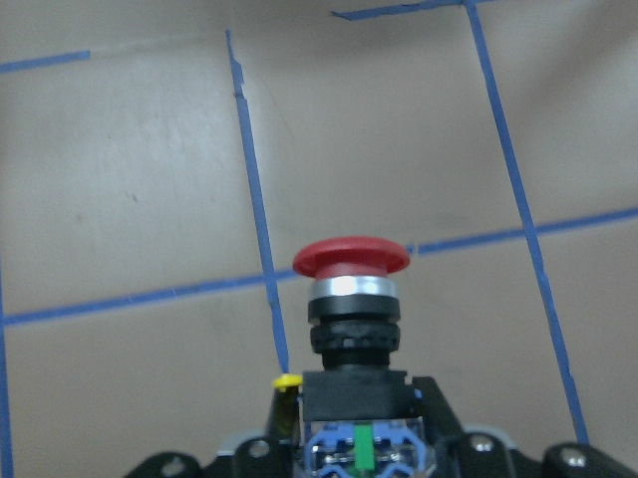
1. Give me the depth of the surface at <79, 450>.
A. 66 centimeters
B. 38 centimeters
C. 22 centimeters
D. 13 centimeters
B. 38 centimeters
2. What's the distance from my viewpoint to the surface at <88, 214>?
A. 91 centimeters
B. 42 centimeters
B. 42 centimeters
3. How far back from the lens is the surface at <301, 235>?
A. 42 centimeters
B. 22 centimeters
A. 42 centimeters
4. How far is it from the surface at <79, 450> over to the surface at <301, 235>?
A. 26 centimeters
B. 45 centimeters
A. 26 centimeters
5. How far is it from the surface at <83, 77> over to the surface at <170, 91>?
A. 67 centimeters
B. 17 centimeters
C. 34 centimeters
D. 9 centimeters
D. 9 centimeters
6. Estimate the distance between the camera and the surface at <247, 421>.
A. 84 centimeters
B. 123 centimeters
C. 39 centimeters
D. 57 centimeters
C. 39 centimeters
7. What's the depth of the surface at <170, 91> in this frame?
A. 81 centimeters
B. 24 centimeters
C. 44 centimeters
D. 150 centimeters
C. 44 centimeters
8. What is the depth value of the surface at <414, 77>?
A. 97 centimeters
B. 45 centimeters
B. 45 centimeters
